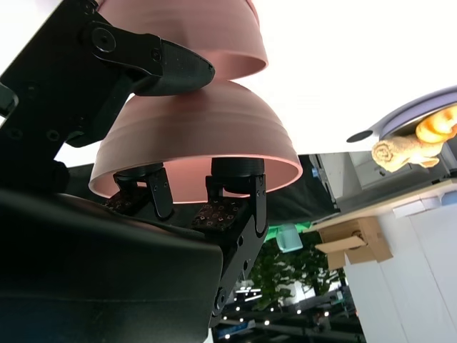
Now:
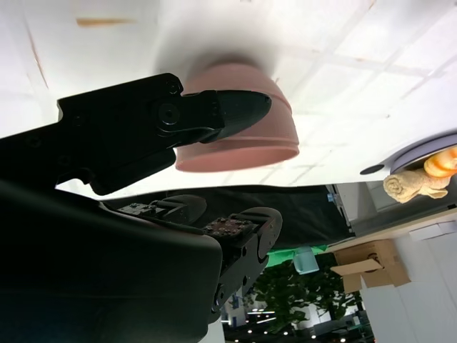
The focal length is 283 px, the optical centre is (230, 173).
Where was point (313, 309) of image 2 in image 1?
[299, 286]
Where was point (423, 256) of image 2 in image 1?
[406, 232]
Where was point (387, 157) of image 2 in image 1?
[376, 122]
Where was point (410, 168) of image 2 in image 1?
[400, 134]
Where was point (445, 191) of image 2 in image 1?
[437, 160]
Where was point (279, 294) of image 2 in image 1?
[265, 273]
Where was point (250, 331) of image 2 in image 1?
[238, 309]
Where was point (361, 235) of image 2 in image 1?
[346, 212]
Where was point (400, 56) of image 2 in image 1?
out of view
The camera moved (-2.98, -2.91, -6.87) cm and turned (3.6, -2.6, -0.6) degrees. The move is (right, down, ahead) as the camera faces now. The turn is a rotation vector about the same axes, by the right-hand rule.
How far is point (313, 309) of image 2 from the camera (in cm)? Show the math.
Same point in image 1: (299, 286)
Lens distortion: small
Corrected for the turn = (299, 286) rotated by (-3.6, 2.6, 0.6) degrees = (314, 310)
Parallax in x = 314 - 313 = 1 px, too small to triangulate
Depth by eye ≈ 433.1 cm
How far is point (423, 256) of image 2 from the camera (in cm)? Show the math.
Same point in image 1: (406, 232)
Lens distortion: small
Corrected for the turn = (406, 232) rotated by (-3.6, 2.6, 0.6) degrees = (427, 255)
Parallax in x = 427 - 423 = 4 px, too small to triangulate
Depth by eye ≈ 183.6 cm
